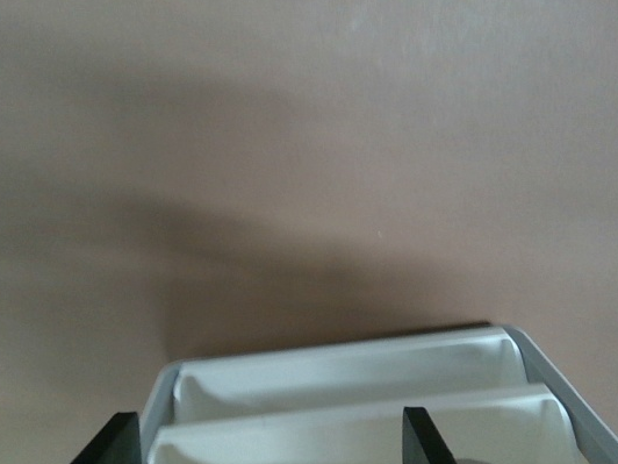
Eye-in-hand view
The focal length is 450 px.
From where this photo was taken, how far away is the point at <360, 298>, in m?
0.340 meters
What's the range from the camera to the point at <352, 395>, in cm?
33.7 centimeters
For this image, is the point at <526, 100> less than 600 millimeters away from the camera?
yes
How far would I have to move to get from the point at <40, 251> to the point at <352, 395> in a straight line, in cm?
24.9 centimeters
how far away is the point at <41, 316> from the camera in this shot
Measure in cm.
32.9 centimeters
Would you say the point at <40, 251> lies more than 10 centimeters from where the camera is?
yes
